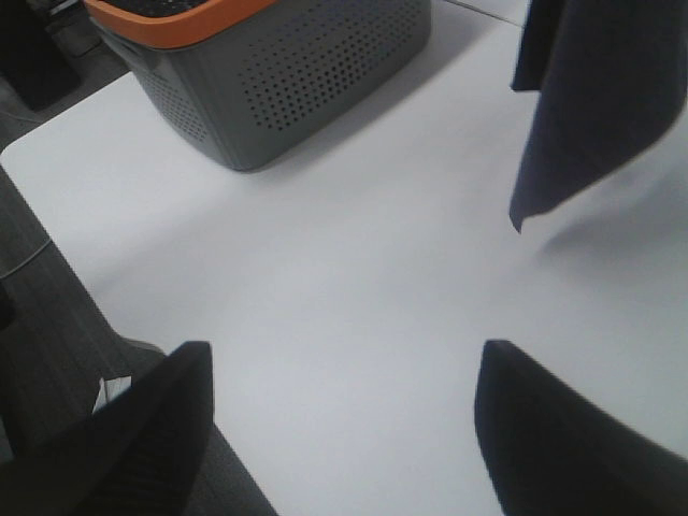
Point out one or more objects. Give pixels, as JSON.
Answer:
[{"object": "towel", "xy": [602, 96]}]

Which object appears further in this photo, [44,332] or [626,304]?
[44,332]

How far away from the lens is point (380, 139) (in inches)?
21.57

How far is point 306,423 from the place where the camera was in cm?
40.2

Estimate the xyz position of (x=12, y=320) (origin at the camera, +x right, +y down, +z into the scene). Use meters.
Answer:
(-0.898, 0.221, 1.469)

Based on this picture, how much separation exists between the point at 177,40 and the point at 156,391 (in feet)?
1.180

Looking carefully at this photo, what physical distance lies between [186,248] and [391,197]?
20.0cm

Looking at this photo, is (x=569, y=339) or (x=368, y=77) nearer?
(x=569, y=339)

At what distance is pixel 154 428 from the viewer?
0.282 feet

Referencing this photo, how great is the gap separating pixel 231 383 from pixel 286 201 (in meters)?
0.180

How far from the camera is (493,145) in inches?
20.54

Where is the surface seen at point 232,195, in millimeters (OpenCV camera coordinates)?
(-111, -44, 534)

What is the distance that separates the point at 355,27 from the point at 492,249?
0.779 feet

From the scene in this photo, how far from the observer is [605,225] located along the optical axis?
0.456m

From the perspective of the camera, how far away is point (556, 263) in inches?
17.45

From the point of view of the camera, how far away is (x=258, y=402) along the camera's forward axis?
0.416m

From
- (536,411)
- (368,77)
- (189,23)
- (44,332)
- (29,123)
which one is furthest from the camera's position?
(29,123)

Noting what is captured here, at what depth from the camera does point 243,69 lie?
443 mm
